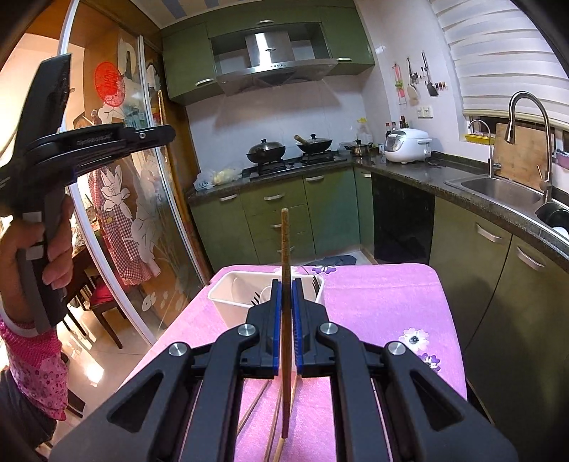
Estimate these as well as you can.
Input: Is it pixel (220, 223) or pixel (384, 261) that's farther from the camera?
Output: pixel (220, 223)
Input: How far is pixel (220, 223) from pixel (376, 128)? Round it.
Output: 1.7 metres
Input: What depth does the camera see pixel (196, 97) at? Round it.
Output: 1.6 metres
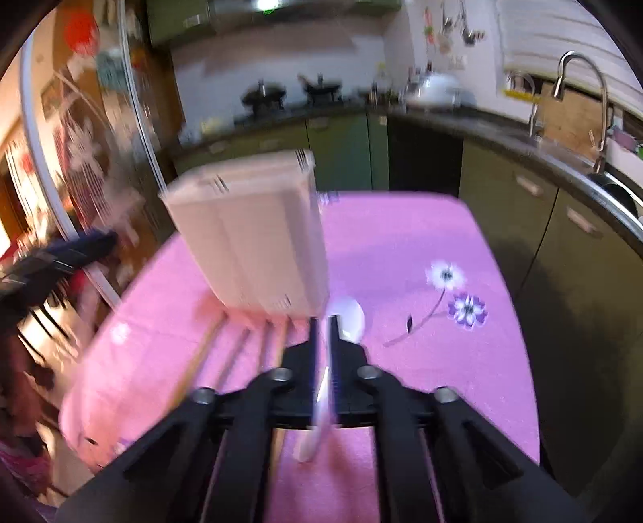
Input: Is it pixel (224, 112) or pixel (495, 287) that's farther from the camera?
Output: pixel (224, 112)
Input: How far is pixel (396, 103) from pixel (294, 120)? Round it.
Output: 0.7 metres
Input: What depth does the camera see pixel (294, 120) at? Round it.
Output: 1.3 metres
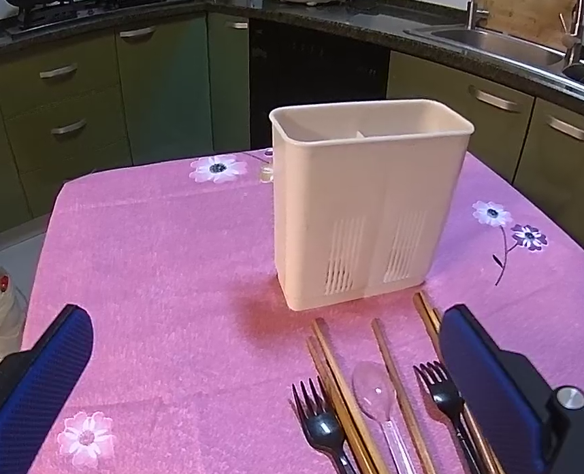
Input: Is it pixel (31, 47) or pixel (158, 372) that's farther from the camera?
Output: pixel (31, 47)
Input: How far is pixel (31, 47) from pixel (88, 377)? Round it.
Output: 1.3 metres
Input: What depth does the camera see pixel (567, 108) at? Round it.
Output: 0.7 metres
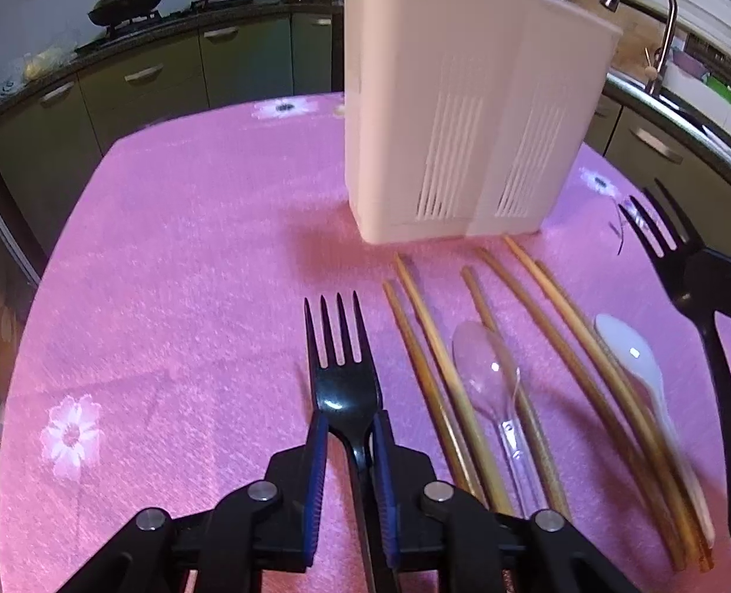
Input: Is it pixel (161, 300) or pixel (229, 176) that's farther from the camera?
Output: pixel (229, 176)
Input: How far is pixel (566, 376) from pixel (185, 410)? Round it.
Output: 0.2 metres
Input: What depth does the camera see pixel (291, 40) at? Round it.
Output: 1.3 metres
